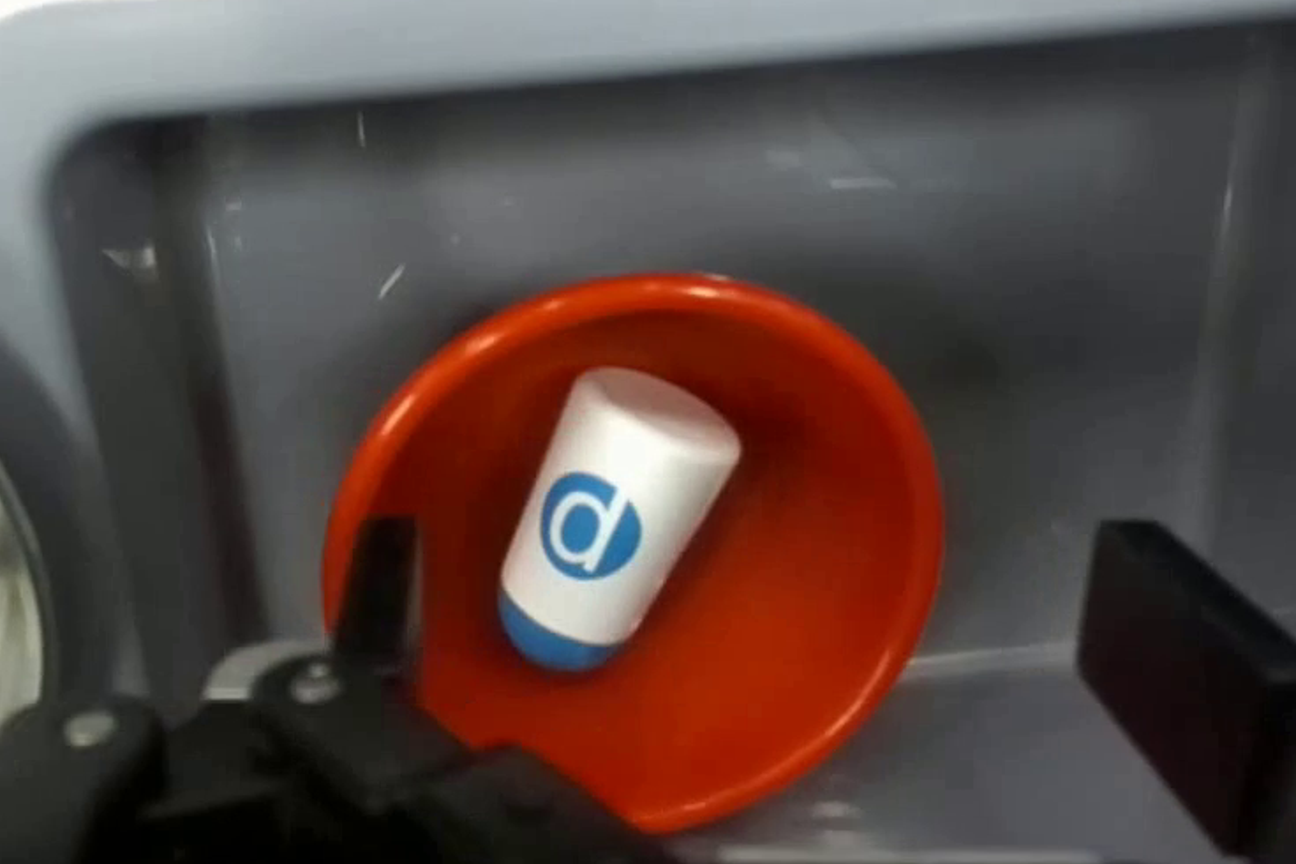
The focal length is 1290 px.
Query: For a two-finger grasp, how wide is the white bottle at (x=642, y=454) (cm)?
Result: I'd estimate 2.9 centimetres.
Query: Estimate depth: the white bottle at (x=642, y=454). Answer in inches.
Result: I'd estimate 8.7 inches.
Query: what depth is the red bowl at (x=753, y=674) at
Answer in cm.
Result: Looks like 25.1 centimetres.
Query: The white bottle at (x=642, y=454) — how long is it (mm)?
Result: Probably 58 millimetres.
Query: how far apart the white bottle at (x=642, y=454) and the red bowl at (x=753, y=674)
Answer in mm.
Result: My estimate is 59 millimetres.
